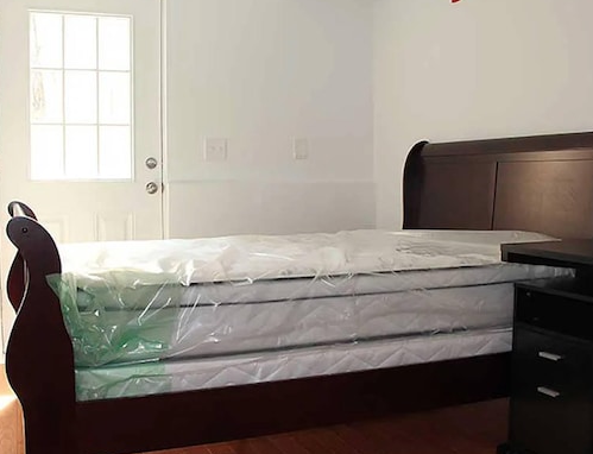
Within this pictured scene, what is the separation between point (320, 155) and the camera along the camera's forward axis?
461 centimetres

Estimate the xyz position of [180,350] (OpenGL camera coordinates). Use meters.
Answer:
(-0.33, -0.35, -2.19)

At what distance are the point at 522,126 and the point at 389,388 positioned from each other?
1.51 metres

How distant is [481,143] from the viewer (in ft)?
11.5

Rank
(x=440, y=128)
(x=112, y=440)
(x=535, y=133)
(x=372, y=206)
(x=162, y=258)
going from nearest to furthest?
(x=112, y=440) → (x=162, y=258) → (x=535, y=133) → (x=440, y=128) → (x=372, y=206)

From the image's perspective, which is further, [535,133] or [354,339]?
[535,133]

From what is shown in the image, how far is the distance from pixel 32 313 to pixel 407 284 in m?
1.13

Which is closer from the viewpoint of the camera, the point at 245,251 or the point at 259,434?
the point at 259,434

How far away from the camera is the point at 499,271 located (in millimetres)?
2624

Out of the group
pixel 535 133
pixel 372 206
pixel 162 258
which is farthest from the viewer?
pixel 372 206

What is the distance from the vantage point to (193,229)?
4309mm

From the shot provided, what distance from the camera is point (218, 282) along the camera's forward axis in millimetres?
2229

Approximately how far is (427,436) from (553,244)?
2.88ft

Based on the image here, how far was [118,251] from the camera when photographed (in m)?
2.97

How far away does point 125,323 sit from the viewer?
2.15 meters

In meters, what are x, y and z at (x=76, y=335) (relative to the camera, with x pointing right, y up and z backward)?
(-0.58, -0.29, -2.09)

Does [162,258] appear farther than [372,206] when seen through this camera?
No

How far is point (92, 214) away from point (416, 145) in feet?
5.75

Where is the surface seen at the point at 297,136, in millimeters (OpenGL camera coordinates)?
(7, 530, -4555)

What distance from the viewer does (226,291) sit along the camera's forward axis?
223 cm

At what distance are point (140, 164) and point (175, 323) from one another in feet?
7.39

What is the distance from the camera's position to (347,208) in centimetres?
463

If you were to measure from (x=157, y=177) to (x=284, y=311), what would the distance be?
7.27 ft
